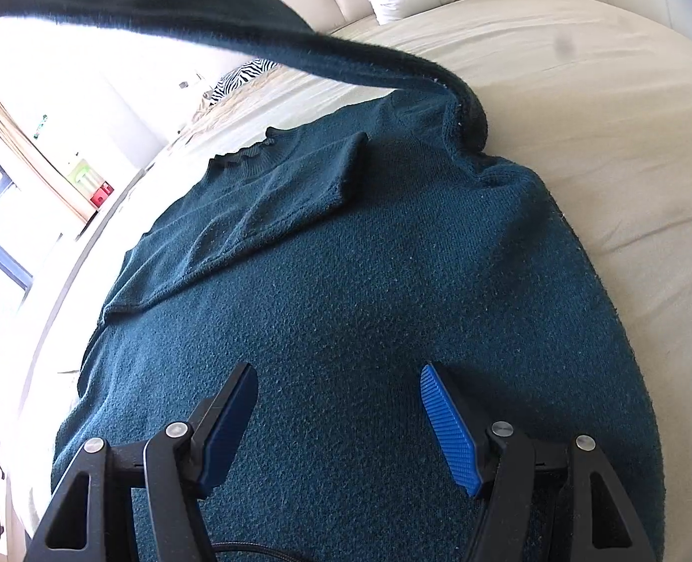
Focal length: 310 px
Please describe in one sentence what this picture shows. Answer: A gripper with two blue-padded fingers is positioned over a dark teal sweater that is laid out on a beige surface resembling a bed, with one sleeve folded across it.
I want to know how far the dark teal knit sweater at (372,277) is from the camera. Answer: About 158 millimeters.
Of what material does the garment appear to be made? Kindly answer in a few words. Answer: A soft knitted fabric
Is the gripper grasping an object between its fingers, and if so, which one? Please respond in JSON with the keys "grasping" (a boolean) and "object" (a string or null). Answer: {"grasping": false, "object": null}
